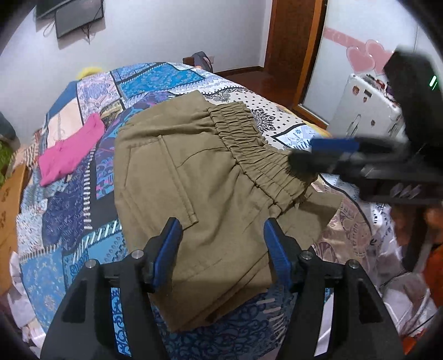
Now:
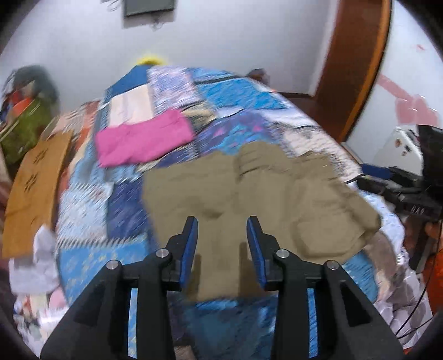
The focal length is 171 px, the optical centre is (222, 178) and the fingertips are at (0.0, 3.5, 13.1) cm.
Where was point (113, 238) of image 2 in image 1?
[47, 245]
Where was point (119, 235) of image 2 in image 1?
[50, 242]
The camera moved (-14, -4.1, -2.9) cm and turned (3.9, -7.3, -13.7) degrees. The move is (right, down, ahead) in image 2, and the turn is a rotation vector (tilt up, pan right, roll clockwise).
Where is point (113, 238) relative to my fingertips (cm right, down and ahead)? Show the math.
In image 1: (47, 245)
Lens distortion: too large to triangulate
Depth by eye ≈ 23.0 cm
Right of the camera ≈ -18.3 cm
Down from the camera ≈ 10.1 cm
Offset = (right, down, depth) − fingertips = (-18.3, 10.1, 23.0) − (0.0, 3.5, 13.1) = (-18.3, 6.6, 9.9) cm
Between the fingers? no
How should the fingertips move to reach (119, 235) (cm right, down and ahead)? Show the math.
In image 1: (50, 242)
Lens distortion: too large to triangulate
Depth by eye ≈ 23.6 cm
Right of the camera ≈ -17.2 cm
Down from the camera ≈ 9.5 cm
Offset = (right, down, depth) − fingertips = (-17.2, 9.5, 23.6) − (0.0, 3.5, 13.1) = (-17.2, 6.0, 10.5) cm
Between the fingers? no
